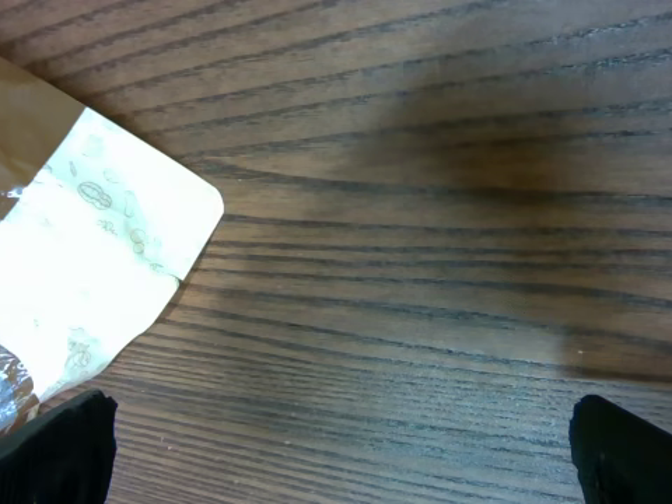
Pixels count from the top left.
| forward end effector travel left to the brown snack bag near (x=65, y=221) (centimeters) | 6 |
| side shift to align with the brown snack bag (centimeters; use signs: + is right) | -9 |
| Image vertical correction to aim the jaws at the brown snack bag | up |
